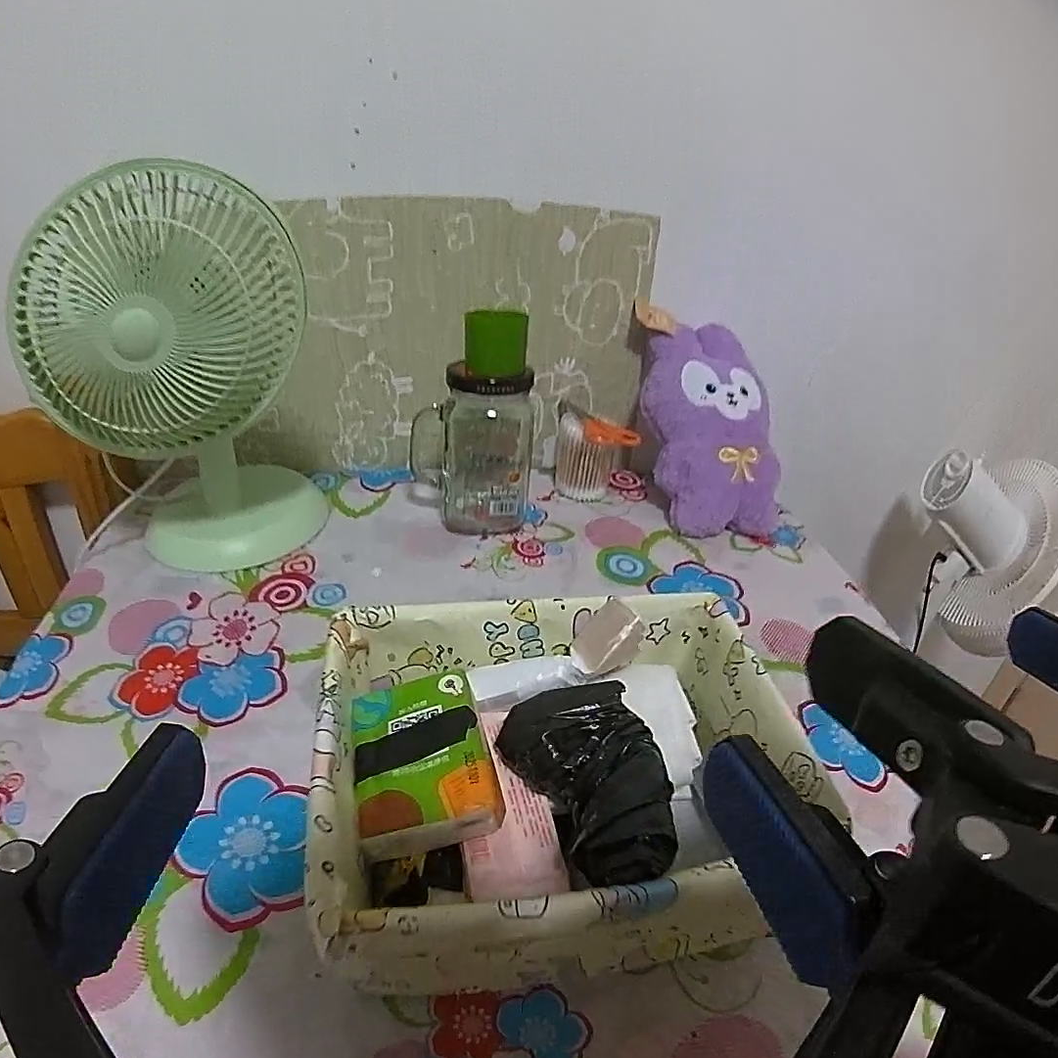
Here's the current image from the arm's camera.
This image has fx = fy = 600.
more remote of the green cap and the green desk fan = green cap
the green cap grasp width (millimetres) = 48
